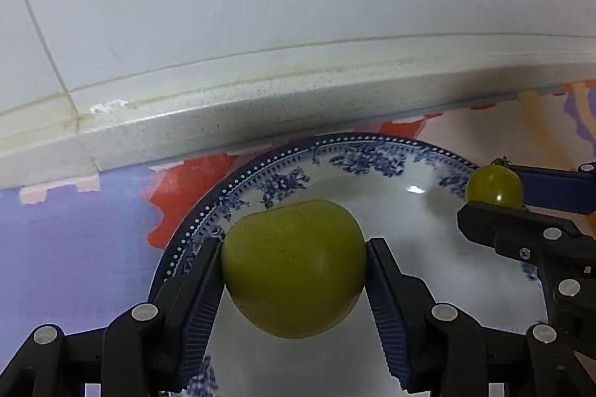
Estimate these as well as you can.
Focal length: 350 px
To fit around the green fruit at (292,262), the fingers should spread 0.042 metres.
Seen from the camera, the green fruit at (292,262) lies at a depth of 0.090 metres.
